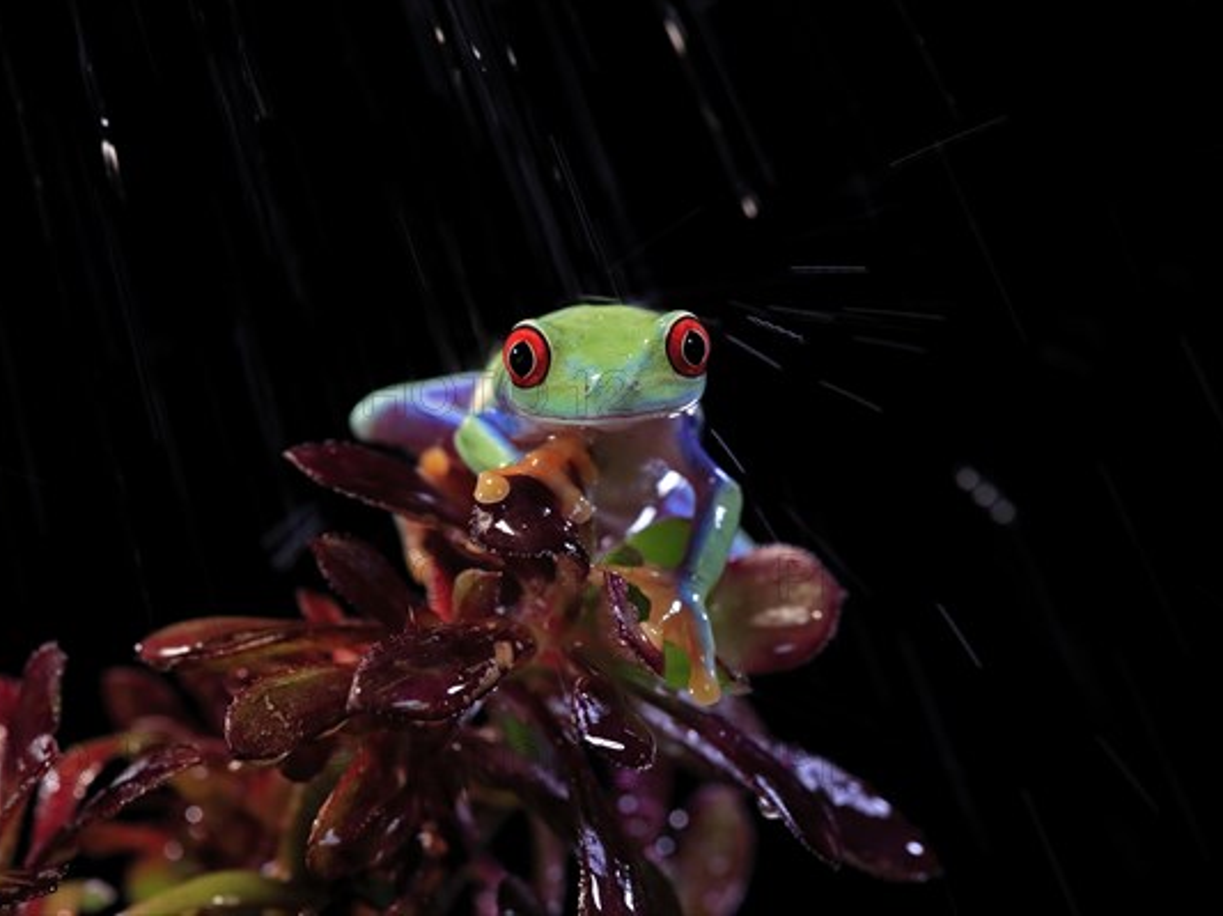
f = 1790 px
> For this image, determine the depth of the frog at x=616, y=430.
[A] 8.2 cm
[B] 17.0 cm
[B] 17.0 cm
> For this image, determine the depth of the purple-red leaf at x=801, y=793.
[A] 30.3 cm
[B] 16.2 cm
[B] 16.2 cm
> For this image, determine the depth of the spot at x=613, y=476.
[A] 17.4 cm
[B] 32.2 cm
[A] 17.4 cm
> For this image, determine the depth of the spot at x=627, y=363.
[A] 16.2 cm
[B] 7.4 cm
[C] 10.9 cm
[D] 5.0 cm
[A] 16.2 cm
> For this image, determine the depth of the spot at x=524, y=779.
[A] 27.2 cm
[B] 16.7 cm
[B] 16.7 cm
